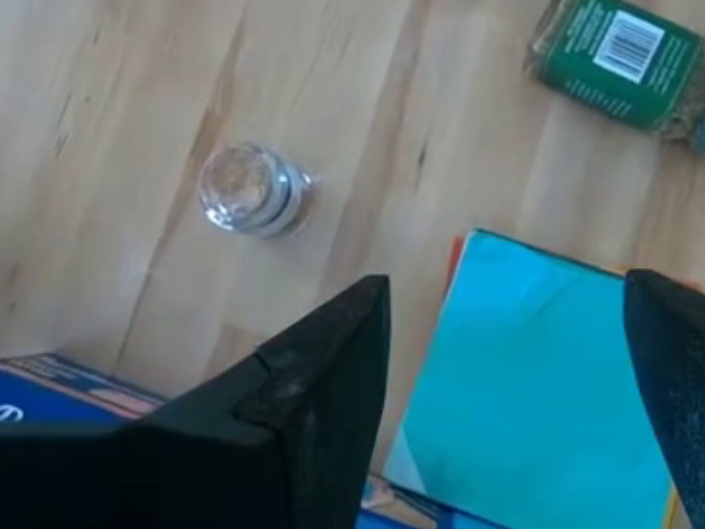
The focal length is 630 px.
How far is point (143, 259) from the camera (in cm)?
32.6
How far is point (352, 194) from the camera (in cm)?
32.7
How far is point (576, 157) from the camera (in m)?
0.327
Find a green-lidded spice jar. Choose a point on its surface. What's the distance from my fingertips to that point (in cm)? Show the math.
Where the fingertips would meet: at (500, 298), depth ≈ 11.0 cm
Green-lidded spice jar: at (617, 56), depth ≈ 28.9 cm
Ahead = object depth − fingertip depth = 28.9 − 11.0 = 17.9 cm
Right of the fingertips ≈ 7.1 cm
Down from the fingertips ≈ -8.0 cm
Straight-line distance = √(ahead² + right² + down²) = √(17.9² + 7.1² + (-8.0)²) = 20.9 cm
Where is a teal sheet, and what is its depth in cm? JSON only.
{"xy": [526, 445], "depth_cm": 29.1}
